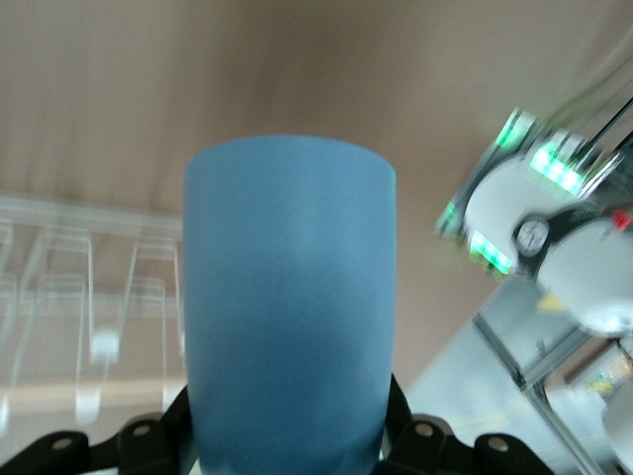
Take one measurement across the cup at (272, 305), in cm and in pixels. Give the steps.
Real size ≈ 6.3 cm
Opposite edges: (184, 305), (395, 305)
Apparent size = 395 - 184 = 211 px
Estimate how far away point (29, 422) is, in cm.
58.2
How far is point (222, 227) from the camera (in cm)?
10.1
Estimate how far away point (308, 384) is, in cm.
10.1
